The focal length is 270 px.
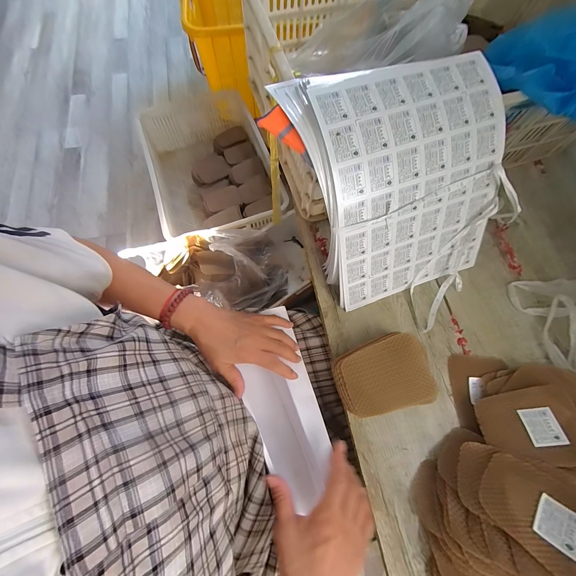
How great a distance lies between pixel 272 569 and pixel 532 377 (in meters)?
0.461

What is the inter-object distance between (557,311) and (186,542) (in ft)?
2.050

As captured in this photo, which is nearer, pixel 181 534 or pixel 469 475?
pixel 181 534

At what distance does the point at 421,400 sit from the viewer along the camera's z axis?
377mm

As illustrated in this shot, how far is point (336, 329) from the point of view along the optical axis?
0.451 metres

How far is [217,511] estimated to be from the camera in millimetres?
237

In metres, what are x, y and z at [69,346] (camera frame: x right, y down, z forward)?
(-0.160, 0.043, 0.198)

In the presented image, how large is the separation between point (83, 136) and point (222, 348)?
1642 millimetres

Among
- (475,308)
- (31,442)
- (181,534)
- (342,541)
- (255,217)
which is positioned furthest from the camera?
(255,217)

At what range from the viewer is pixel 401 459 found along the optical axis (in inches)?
15.34

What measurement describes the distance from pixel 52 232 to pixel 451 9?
59.6 centimetres

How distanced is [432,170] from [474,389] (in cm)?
33.5

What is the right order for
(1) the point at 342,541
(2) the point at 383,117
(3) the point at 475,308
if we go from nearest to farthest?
(1) the point at 342,541 < (2) the point at 383,117 < (3) the point at 475,308

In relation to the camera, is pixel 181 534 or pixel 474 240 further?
pixel 474 240

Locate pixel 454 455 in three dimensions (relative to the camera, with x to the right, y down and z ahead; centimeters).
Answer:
(23.0, 23.1, 37.4)

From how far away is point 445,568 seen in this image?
330 mm

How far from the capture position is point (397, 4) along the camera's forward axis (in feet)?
1.725

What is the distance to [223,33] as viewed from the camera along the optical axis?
1.000 meters

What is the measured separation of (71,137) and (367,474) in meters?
1.883

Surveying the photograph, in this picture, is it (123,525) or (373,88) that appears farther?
(373,88)

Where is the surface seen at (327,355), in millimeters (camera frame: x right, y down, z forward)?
(66, 113, 451)

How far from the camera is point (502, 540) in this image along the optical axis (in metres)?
0.308

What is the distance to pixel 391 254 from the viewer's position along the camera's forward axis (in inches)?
16.65
